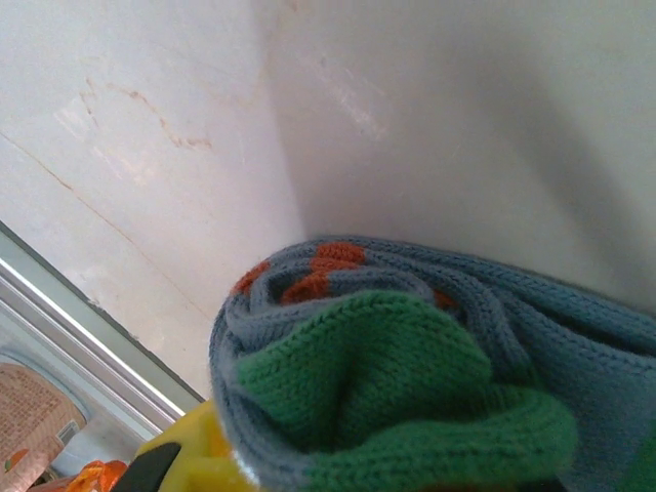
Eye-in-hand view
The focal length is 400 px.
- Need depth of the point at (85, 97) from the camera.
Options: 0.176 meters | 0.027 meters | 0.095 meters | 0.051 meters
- 0.095 meters
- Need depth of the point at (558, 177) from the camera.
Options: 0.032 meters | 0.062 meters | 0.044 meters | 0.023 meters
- 0.062 meters
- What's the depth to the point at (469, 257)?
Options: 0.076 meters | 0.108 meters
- 0.076 meters
